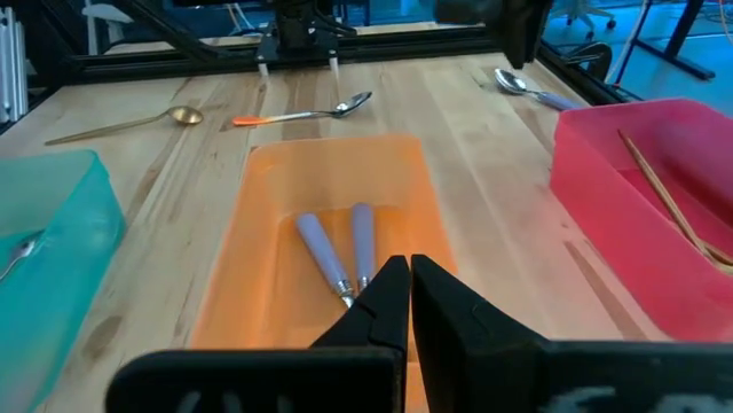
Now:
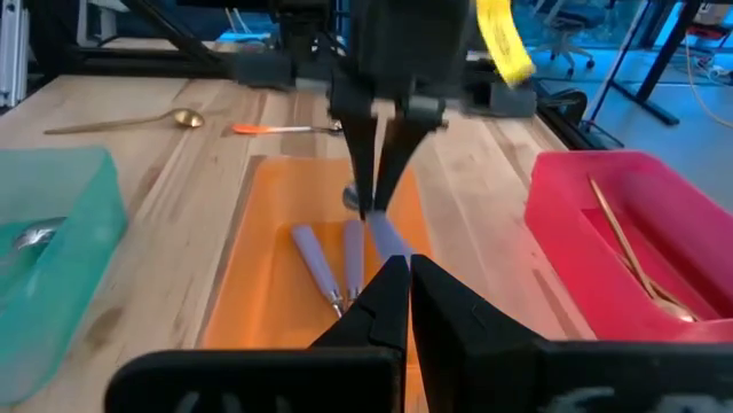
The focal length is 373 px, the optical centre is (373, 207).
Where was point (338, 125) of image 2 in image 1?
[341, 108]
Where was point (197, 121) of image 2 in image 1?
[196, 117]
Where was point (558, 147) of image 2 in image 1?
[582, 105]
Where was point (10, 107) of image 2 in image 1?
[14, 122]
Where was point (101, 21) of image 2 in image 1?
[109, 34]
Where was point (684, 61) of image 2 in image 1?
[716, 9]
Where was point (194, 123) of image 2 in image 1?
[192, 120]
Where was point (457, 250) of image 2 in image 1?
[477, 228]
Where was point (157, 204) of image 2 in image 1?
[156, 206]
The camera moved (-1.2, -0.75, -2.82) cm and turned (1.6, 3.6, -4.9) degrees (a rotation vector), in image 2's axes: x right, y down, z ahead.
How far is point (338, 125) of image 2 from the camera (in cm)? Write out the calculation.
In image 1: (341, 108)
Lens distortion: small
With the camera's turn undone = (341, 108) rotated by (-1.6, -3.6, 4.9) degrees = (326, 115)
Parallax in x = 326 − 338 = -12 px
Pixels from centre = 326 − 373 = -47 px
Depth = (focal length × move right − pixels from centre × move ahead) ÷ parallax = (373 × (-1.2) − (-47) × (-2.82)) ÷ (-12) = (-447.6 − 132.54) ÷ (-12) = -580.14 ÷ (-12) = 48.3 cm
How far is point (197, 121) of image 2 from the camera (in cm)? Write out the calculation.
In image 1: (196, 117)
Lens distortion: small
With the camera's turn undone = (196, 117) rotated by (-1.6, -3.6, 4.9) degrees = (176, 109)
Parallax in x = 176 − 197 = -21 px
Pixels from centre = 176 − 373 = -197 px
Depth = (focal length × move right − pixels from centre × move ahead) ÷ parallax = (373 × (-1.2) − (-197) × (-2.82)) ÷ (-21) = (-447.6 − 555.54) ÷ (-21) = -1003.14 ÷ (-21) = 47.8 cm
